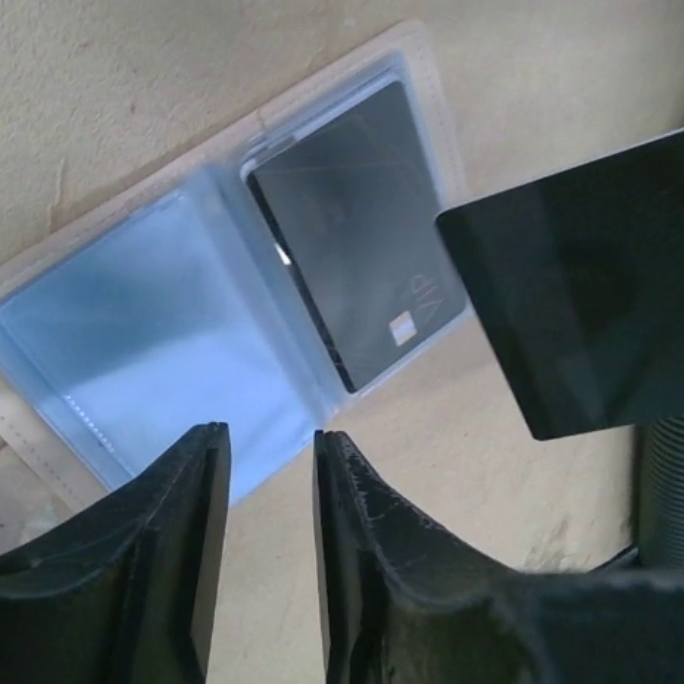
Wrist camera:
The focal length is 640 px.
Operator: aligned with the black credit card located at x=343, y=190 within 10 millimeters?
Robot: Nope
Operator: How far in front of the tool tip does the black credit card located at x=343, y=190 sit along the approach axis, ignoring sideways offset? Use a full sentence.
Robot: Along the gripper's pointing direction, the black credit card located at x=343, y=190 lies ahead of the fingertips by 7 centimeters.
